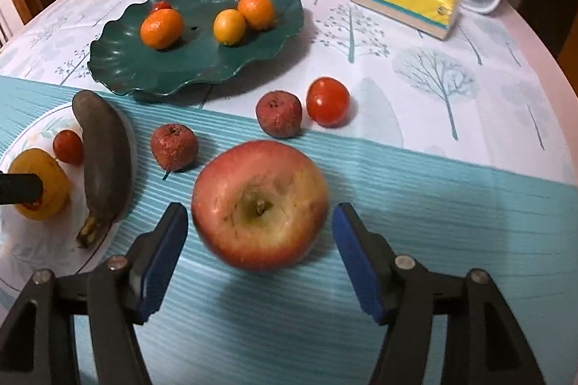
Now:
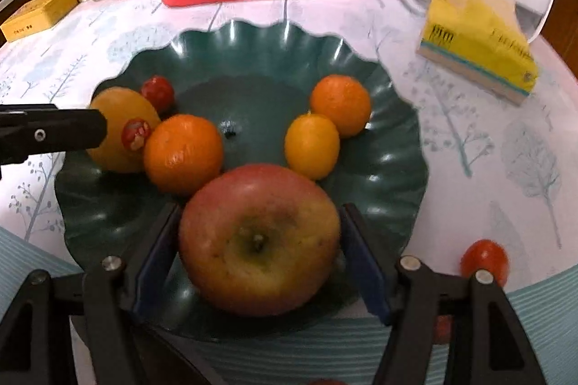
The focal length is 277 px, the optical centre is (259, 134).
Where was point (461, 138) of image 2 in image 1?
[355, 42]
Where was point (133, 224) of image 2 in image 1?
[127, 64]
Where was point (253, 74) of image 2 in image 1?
[222, 4]
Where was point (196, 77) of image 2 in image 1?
[189, 6]
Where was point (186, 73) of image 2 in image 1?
[184, 4]
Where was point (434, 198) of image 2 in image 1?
[310, 66]
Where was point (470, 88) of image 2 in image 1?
[390, 22]
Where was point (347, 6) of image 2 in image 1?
out of view
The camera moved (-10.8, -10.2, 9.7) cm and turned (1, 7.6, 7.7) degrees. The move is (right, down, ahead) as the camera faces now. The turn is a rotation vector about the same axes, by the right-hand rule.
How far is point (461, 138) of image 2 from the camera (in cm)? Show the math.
In image 1: (355, 42)
Lens distortion: too large to triangulate
Depth ~ 17.5 cm
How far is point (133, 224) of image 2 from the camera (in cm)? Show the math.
In image 1: (127, 64)
Lens distortion: too large to triangulate
Depth ~ 14.5 cm
